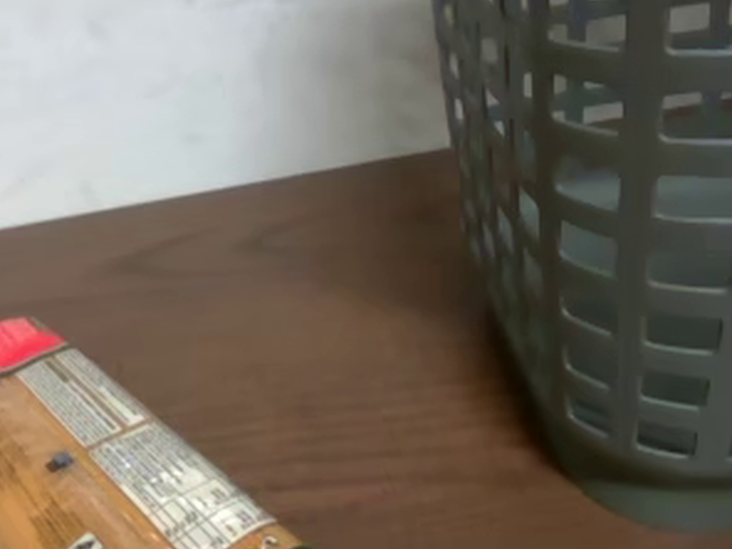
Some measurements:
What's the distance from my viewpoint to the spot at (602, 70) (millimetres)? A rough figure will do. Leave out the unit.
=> 221
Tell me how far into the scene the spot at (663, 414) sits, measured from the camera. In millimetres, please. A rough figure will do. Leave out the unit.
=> 291
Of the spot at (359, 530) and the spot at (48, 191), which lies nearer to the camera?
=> spot at (359, 530)
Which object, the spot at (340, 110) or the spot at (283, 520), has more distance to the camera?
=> spot at (340, 110)
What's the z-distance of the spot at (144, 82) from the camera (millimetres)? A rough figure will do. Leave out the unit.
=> 568
